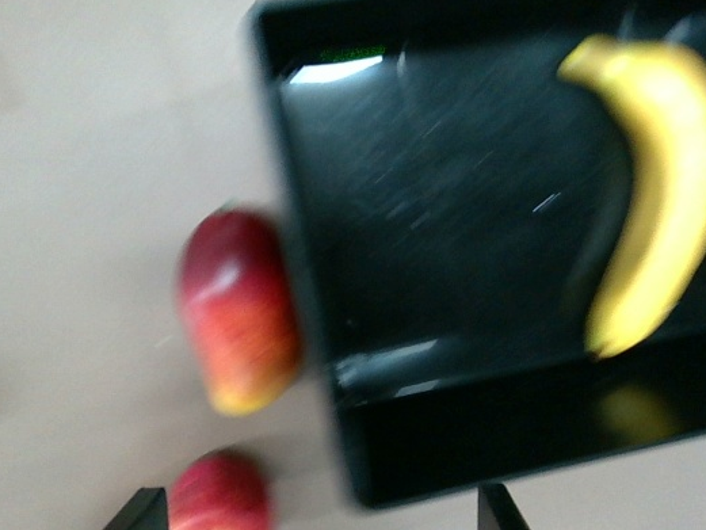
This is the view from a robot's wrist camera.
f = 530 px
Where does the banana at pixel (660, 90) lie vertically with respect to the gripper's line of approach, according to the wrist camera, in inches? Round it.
Up 7 inches.

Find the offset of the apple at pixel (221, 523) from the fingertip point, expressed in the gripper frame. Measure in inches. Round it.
Left 3 inches / down 3 inches / forward 5 inches.

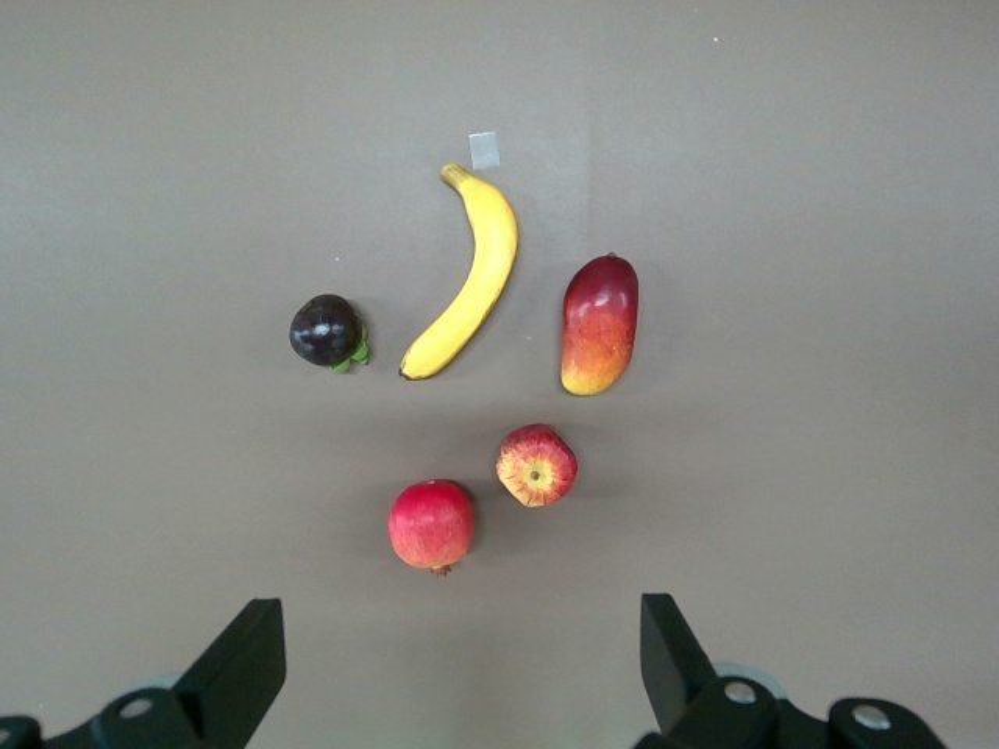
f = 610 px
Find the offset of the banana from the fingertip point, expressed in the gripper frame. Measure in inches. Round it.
Left 2 inches / up 2 inches / forward 14 inches.

